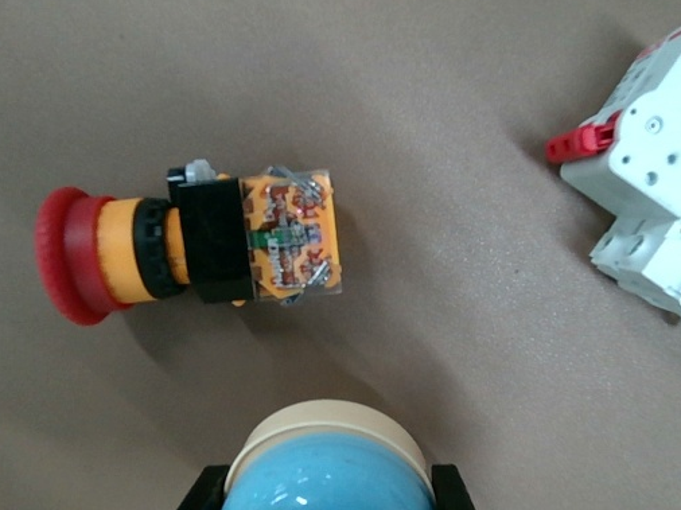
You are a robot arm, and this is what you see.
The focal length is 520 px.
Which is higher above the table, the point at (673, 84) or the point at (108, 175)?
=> The point at (673, 84)
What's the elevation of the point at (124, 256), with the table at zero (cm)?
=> ~3.1cm
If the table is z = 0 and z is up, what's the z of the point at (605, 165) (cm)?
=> ~3.2cm
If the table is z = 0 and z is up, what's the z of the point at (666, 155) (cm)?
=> ~3.4cm
